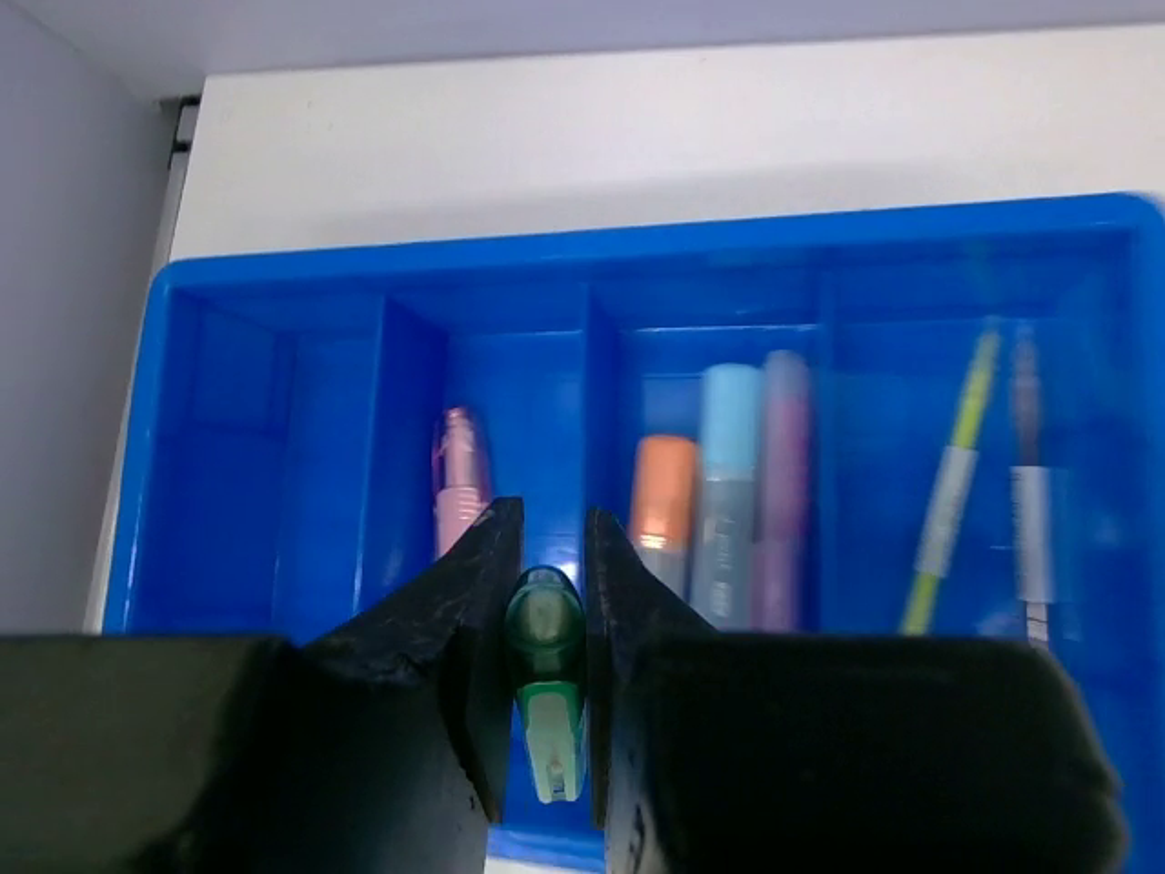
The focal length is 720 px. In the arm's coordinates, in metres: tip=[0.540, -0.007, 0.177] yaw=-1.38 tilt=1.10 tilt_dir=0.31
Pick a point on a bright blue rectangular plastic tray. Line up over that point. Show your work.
Bright blue rectangular plastic tray: pixel (297, 381)
Going straight down, the gripper lands at: (654, 558)
Error right in the picture ≈ -0.173 m
Error up in the picture ≈ 0.085 m
Picture right, in the arm's axes = (cos(yaw), sin(yaw)) = (cos(-1.38), sin(-1.38)) = (0.190, -0.982)
Picture up, in the arm's axes = (-sin(yaw), cos(yaw)) = (0.982, 0.190)
Move = error right × picture right + error up × picture up = -0.173 × (0.190, -0.982) + 0.085 × (0.982, 0.190) = (0.051, 0.186) m
New position = tip + move = (0.540, -0.007) + (0.051, 0.186) = (0.591, 0.179) m
Distance to move = √(0.051² + 0.186²) = 0.193 m
Lined up to begin with (within 0.02 m)? 0.193 ≥ 0.02, so no
